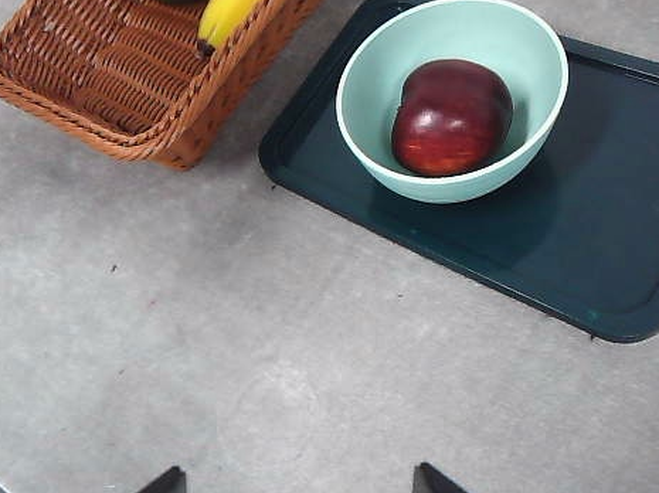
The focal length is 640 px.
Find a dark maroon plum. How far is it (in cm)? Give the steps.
Position in the image: (449, 115)
Endpoints: (396, 118), (509, 118)
Apparent size = 509 - 396 = 113 px
Real size: about 6.0 cm
Distance from the camera = focal length * real size / apparent size = 640 * 6.0 / 113 = 34.0 cm
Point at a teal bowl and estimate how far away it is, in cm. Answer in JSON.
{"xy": [510, 51], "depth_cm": 35.6}
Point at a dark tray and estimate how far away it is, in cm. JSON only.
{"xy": [627, 208], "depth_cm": 34.6}
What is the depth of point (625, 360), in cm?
32.2
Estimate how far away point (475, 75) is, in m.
0.34
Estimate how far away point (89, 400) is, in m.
0.40
